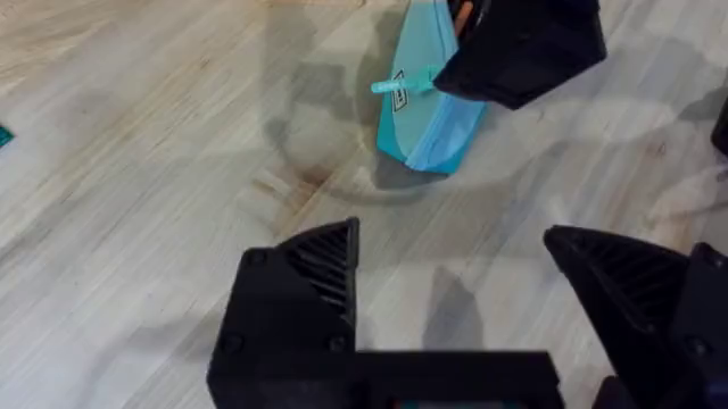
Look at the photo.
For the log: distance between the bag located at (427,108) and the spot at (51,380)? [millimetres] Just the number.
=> 308
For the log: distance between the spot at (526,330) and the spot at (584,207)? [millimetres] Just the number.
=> 142
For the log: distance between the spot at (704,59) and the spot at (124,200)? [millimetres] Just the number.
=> 676
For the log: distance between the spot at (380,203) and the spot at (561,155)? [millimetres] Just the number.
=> 203
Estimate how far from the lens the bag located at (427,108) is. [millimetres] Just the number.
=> 306
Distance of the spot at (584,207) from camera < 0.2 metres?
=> No.
